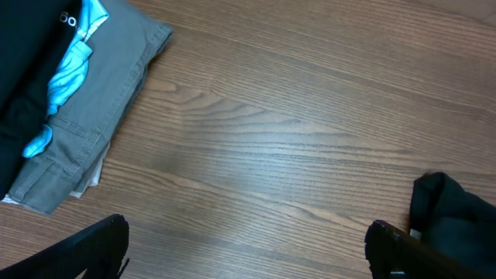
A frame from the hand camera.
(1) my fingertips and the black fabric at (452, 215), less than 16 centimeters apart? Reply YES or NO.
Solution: NO
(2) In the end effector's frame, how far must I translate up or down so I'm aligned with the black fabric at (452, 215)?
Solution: down 17.9 centimeters
